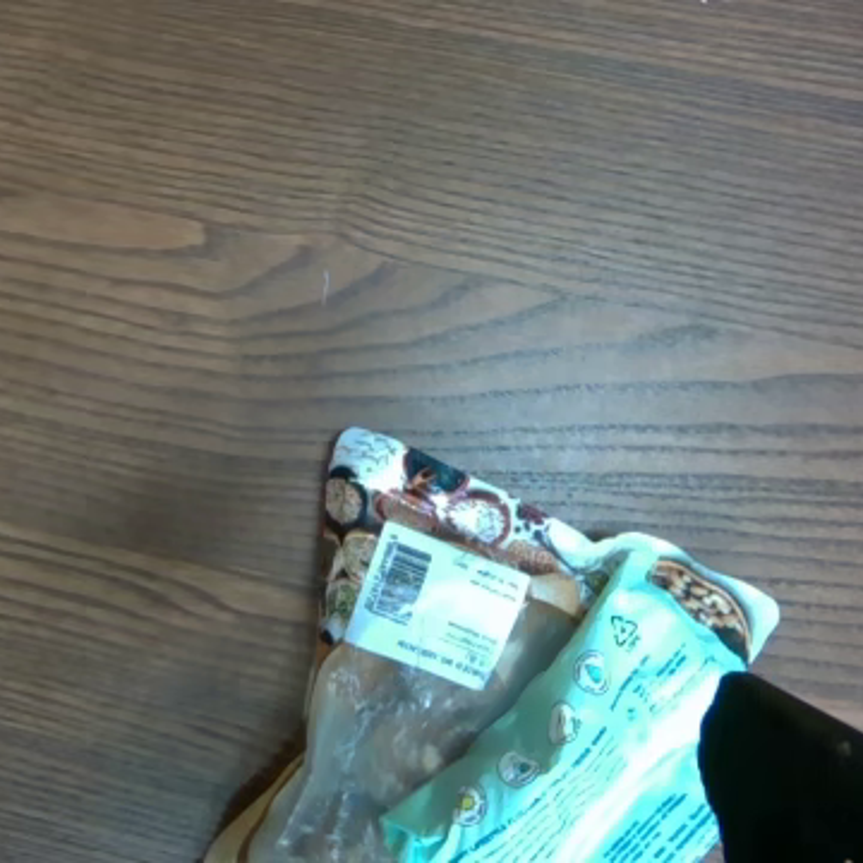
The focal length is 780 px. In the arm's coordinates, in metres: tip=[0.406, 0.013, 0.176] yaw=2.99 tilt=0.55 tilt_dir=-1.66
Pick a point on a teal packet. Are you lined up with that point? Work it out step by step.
Teal packet: at (574, 787)
Going straight down, the gripper lands at: (336, 586)
Error right in the image ≈ 0.068 m
Error up in the image ≈ -0.054 m
Image right, in the arm's axes = (cos(yaw), sin(yaw)) = (cos(2.99), sin(2.99)) = (-0.989, 0.151)
Image up, in the arm's axes = (-sin(yaw), cos(yaw)) = (-0.151, -0.989)
Move = error right × image right + error up × image up = 0.068 × (-0.989, 0.151) + (-0.054) × (-0.151, -0.989) = (-0.059, 0.064) m
New position = tip + move = (0.406, 0.013) + (-0.059, 0.064) = (0.347, 0.077) m
Length of the move = √((-0.059)² + 0.064²) = 0.087 m
Lined up (within 0.02 m)? 0.087 ≥ 0.02, so no
